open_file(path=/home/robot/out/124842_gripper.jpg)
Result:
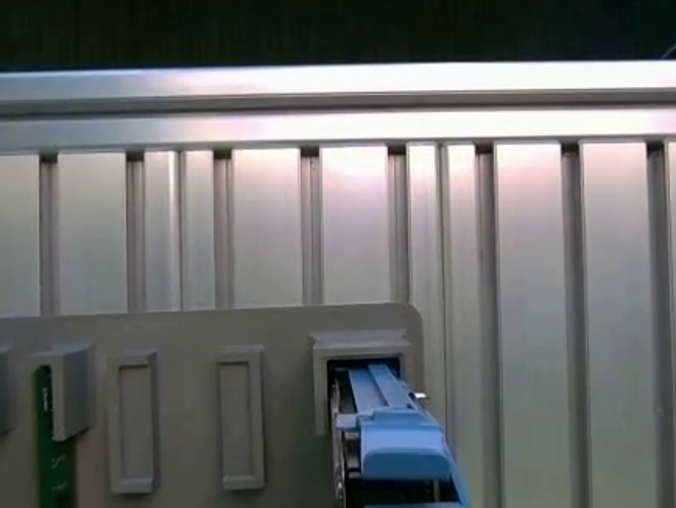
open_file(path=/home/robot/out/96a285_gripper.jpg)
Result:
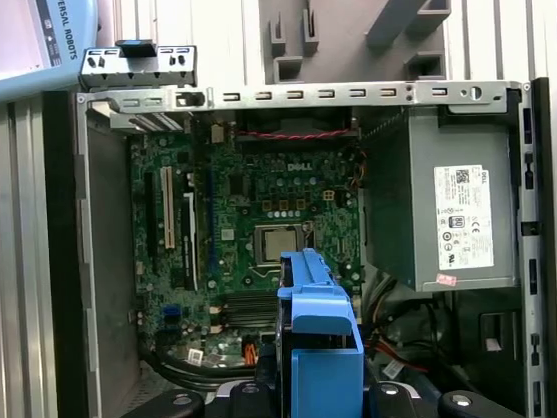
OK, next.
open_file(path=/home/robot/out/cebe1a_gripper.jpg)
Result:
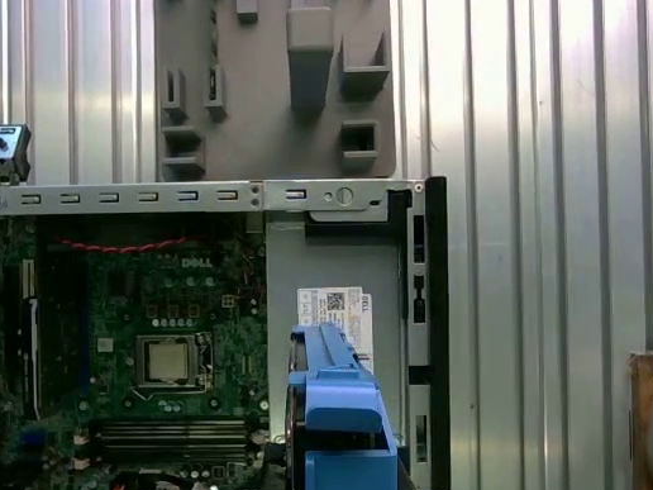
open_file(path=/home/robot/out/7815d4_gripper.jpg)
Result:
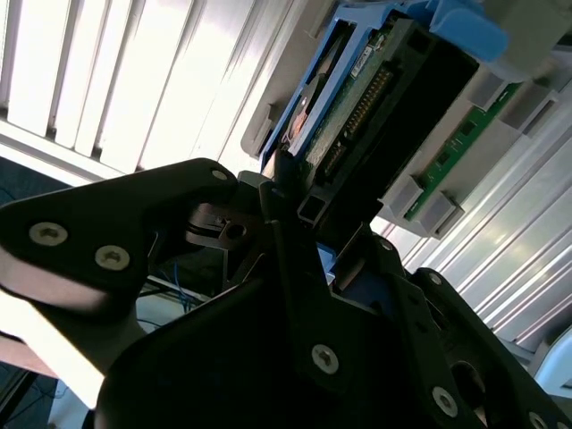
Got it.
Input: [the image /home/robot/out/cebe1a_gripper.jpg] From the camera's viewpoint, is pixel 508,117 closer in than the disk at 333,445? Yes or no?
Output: no
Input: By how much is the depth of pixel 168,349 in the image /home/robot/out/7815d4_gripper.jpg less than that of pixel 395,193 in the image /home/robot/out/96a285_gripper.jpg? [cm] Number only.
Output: 27
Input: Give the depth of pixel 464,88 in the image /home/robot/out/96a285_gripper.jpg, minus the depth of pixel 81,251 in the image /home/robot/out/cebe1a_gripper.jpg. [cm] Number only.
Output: -14
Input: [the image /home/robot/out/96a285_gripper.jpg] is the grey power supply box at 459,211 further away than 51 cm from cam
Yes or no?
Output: no
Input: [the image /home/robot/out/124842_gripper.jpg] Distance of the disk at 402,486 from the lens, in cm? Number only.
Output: 13
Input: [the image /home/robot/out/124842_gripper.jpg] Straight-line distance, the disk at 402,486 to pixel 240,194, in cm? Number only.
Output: 18
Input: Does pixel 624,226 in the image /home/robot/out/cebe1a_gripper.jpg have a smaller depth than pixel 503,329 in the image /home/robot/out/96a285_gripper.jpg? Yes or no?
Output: no
